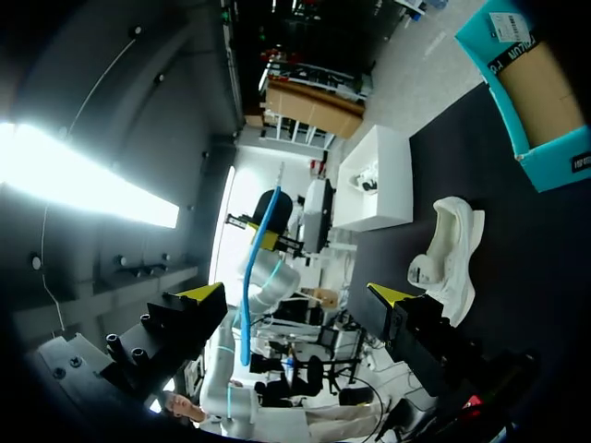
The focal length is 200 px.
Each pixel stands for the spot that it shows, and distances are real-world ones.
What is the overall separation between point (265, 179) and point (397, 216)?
4.801 meters

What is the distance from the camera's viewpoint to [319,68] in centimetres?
265.9

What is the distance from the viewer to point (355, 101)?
2.979 m

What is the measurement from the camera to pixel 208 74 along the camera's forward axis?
8.882ft

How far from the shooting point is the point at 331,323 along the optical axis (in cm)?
225.9

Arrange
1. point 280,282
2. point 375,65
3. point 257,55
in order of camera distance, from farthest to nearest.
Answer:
1. point 257,55
2. point 375,65
3. point 280,282

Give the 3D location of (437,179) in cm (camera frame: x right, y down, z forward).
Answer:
(38.4, -10.4, 42.8)

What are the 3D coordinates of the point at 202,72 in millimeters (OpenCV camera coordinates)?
(-1774, -2737, 2609)

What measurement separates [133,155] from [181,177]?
174.9 centimetres

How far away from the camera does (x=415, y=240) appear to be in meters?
0.498

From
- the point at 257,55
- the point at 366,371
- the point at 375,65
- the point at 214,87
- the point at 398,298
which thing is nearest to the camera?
the point at 398,298

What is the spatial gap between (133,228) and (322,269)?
143.09 inches

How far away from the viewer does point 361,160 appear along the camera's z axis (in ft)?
2.480

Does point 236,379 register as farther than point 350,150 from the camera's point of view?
Yes

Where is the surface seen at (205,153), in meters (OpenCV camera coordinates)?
(-2.463, -1.724, 4.675)

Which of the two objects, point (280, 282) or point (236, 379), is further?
point (236, 379)

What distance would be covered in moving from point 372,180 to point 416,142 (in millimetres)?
228

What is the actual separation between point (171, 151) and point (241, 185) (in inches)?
86.92

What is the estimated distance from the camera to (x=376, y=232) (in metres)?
0.735

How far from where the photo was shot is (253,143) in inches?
199.34

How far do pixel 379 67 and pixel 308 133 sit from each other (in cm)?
264.5

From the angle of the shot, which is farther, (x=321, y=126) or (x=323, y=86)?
(x=321, y=126)

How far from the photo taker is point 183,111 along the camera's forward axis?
2.942 meters
